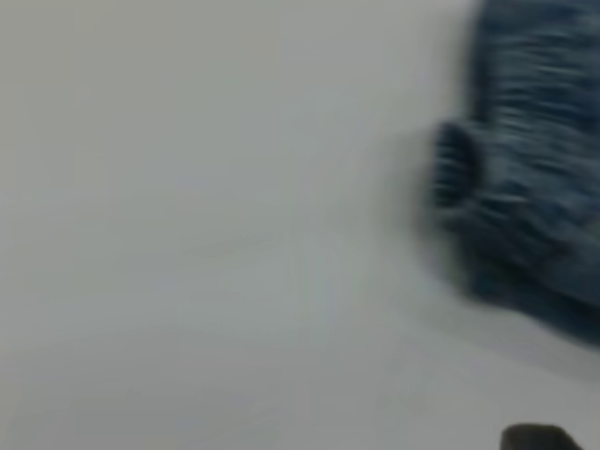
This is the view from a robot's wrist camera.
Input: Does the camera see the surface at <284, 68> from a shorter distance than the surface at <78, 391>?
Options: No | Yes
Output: No
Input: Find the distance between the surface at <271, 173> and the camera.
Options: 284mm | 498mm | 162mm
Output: 498mm
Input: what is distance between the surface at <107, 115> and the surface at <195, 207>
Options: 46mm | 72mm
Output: 72mm
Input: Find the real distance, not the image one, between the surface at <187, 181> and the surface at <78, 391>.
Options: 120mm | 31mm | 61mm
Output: 120mm
